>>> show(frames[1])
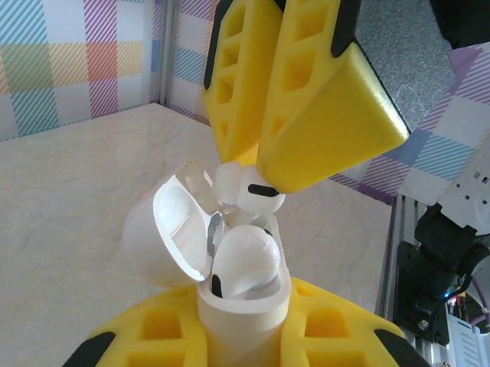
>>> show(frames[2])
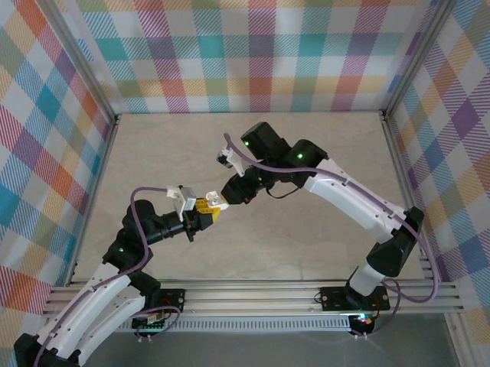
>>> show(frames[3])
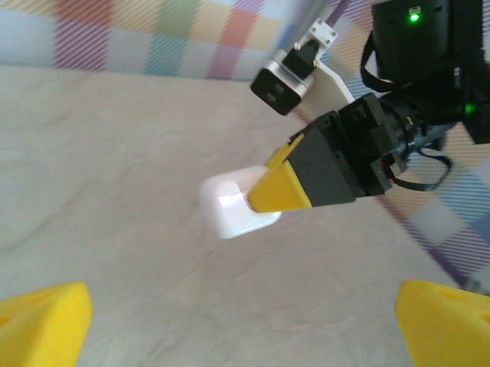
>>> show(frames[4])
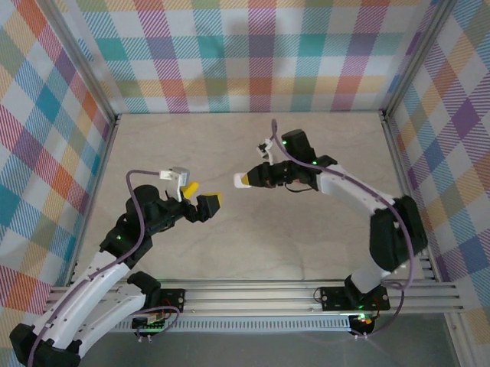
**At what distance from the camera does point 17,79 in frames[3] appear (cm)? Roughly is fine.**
47

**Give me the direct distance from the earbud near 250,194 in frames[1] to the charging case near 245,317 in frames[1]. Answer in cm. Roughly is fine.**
4

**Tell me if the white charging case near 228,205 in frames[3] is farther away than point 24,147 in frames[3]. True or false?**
False

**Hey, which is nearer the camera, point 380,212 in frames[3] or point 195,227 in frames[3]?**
point 195,227 in frames[3]

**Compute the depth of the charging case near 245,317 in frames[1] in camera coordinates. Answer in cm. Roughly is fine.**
6

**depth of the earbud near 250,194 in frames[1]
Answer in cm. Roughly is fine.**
8

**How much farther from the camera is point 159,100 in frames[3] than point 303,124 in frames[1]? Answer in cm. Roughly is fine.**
53

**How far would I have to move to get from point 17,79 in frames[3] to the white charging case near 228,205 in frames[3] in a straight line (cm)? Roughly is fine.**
47

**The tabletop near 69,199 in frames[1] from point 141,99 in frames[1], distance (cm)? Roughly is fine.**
50

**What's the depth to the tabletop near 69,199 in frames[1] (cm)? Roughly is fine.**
48

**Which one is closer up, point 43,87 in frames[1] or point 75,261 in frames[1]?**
point 75,261 in frames[1]

